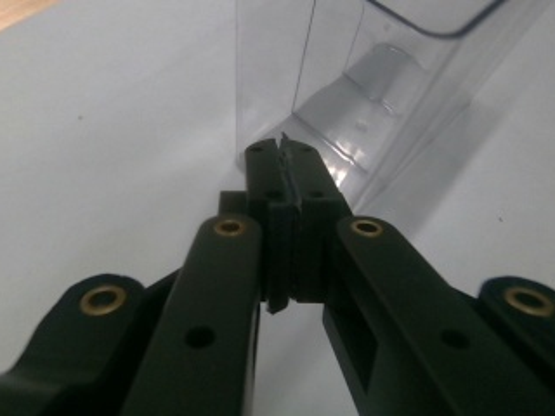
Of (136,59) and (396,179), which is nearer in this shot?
(396,179)

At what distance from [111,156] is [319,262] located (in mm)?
125

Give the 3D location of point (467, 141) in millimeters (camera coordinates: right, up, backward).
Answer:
(95, 34, -195)

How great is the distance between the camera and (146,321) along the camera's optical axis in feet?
0.208

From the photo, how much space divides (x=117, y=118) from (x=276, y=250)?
13.3 centimetres

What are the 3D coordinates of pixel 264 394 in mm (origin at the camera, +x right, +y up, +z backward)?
(-5, -65, -131)

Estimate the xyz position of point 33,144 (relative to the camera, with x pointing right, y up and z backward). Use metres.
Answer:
(-0.116, 0.030, -0.169)

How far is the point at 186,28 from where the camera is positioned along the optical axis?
21.6cm

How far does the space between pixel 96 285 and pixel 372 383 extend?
5.2 cm

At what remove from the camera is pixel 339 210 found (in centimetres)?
8.8

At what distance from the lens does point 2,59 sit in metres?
0.192

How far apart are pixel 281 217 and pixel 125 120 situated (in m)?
0.128

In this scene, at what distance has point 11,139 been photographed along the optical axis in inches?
6.67

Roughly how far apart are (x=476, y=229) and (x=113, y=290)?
6.19 inches

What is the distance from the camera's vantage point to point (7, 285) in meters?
0.138

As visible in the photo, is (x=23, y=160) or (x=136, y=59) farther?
(x=136, y=59)

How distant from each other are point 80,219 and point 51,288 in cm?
3.1

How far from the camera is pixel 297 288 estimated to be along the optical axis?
92 millimetres

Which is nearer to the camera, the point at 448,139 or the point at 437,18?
the point at 448,139

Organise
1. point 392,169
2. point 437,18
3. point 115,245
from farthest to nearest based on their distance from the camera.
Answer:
point 437,18 → point 392,169 → point 115,245

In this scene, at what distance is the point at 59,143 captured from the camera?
0.171m

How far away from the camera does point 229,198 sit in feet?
0.324

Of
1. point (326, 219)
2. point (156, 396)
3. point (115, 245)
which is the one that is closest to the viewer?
point (156, 396)
